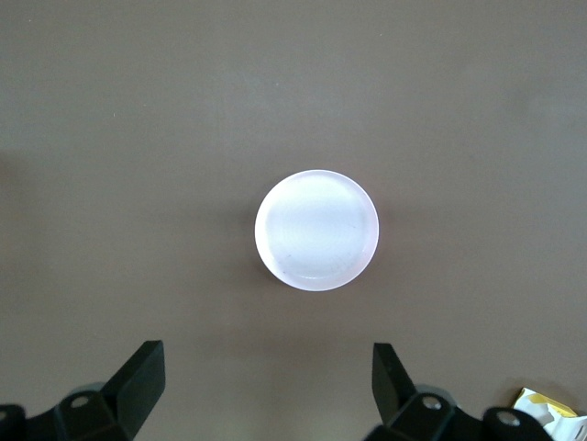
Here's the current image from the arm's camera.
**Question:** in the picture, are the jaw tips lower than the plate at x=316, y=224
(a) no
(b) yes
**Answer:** (b)

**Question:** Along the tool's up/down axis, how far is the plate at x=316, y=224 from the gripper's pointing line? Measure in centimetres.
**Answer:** up: 1.1 cm

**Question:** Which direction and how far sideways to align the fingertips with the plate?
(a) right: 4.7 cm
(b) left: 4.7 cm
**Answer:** (a)

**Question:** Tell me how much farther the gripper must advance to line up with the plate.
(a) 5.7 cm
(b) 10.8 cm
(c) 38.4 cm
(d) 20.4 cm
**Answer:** (c)

